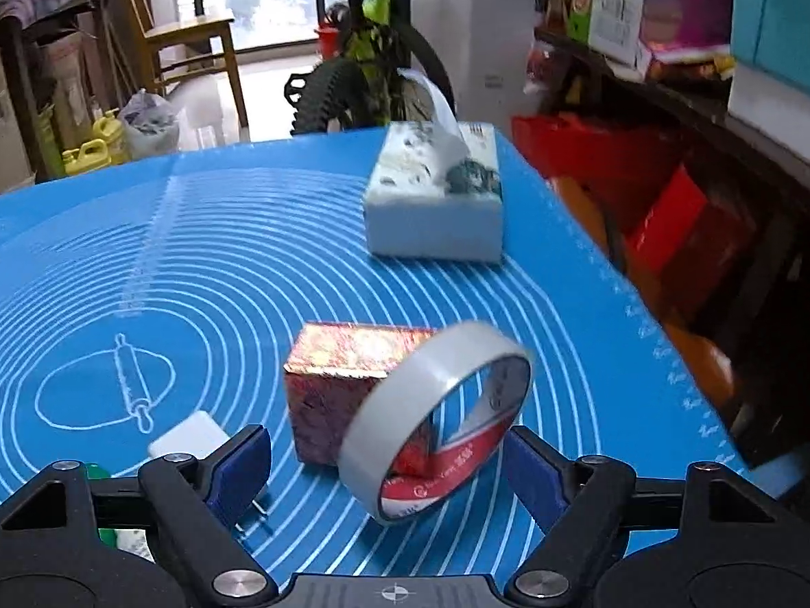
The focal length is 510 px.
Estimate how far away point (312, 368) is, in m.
0.197
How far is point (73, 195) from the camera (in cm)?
45.5
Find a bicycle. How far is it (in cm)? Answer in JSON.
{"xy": [353, 90], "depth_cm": 70.1}
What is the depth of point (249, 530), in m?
0.202
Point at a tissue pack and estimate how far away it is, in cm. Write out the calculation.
Position in the image: (425, 205)
Opposite edges: (365, 192), (501, 192)
Size in the image = 501 - 365 = 136 px
Real size ~ 8.6 cm
Distance = focal length * real size / size in the image = 510 * 8.6 / 136 = 32.2 cm
